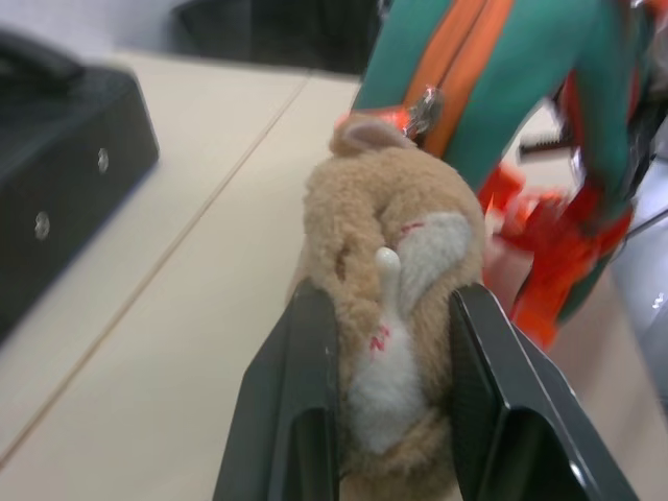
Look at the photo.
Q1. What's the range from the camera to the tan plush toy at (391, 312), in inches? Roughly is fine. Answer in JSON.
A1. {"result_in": 3}

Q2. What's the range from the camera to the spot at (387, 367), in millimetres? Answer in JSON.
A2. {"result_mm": 73}

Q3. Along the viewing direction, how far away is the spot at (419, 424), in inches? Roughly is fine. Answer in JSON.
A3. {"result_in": 3}

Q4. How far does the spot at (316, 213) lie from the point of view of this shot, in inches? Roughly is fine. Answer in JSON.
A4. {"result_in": 4}

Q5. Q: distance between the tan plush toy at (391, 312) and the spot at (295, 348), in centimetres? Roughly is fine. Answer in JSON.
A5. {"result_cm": 2}

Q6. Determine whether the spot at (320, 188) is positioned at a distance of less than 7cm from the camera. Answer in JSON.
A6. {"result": false}

